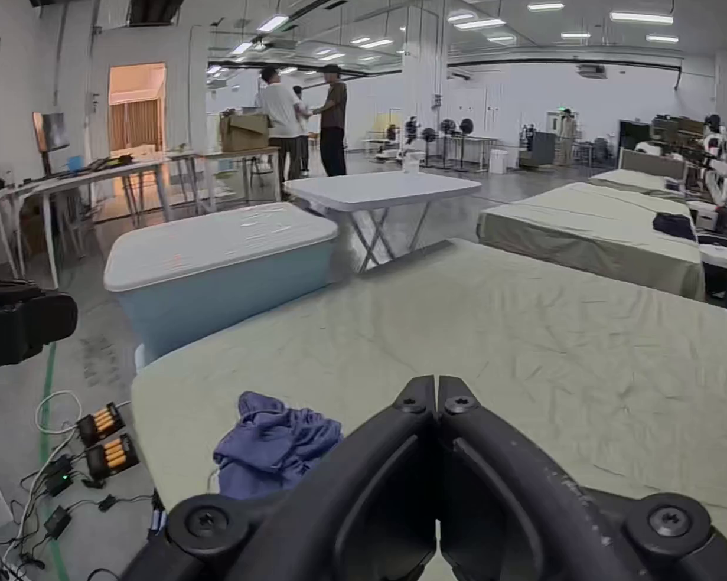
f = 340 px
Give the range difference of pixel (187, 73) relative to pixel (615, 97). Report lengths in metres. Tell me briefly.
-0.9 metres, approximately.
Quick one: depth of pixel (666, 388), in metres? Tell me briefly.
0.4 metres or so.
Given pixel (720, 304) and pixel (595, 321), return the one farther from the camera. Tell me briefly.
Pixel (720, 304) is farther.
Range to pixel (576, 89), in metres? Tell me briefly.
Roughly 6.0 metres.
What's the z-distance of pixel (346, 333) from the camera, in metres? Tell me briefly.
Looks like 0.7 metres.
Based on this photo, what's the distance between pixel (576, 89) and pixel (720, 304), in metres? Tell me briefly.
approx 7.5 metres
